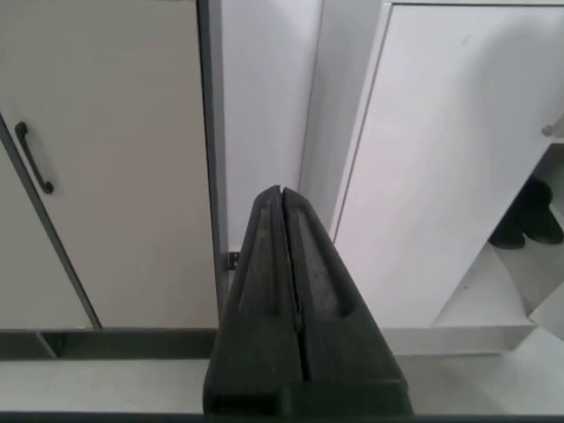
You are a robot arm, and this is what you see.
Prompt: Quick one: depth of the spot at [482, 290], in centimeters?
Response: 84.2

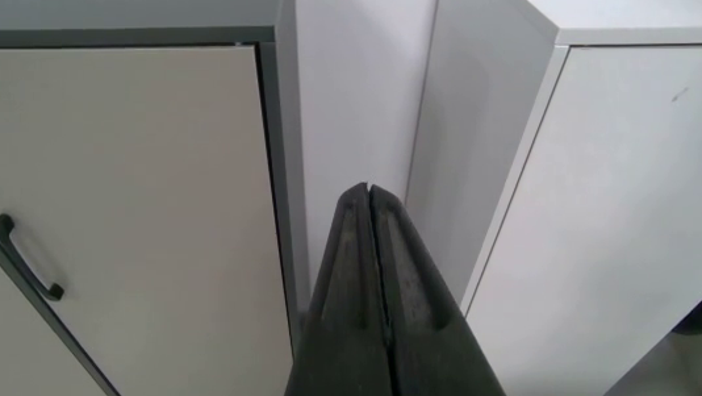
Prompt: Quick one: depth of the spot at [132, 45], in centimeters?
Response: 25.1

